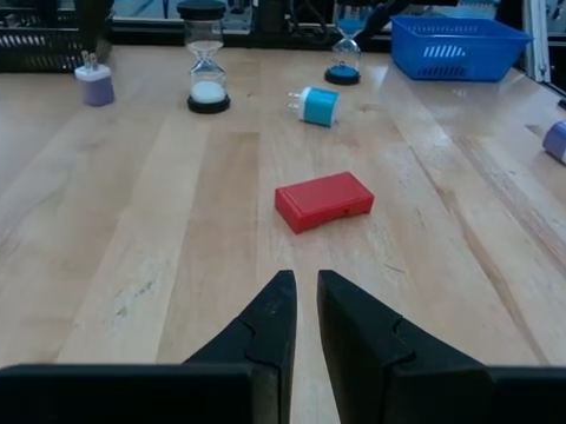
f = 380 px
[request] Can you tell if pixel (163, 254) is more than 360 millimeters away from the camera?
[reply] no
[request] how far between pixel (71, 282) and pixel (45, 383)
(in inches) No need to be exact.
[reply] About 8 inches.
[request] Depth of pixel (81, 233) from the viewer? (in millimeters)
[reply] Its depth is about 242 millimeters.
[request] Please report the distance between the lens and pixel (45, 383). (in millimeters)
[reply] It's 34 millimeters away.
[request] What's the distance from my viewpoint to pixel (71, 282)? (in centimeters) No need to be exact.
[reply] About 21 centimeters.
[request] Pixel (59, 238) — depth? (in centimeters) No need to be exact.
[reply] Roughly 24 centimeters from the viewpoint.
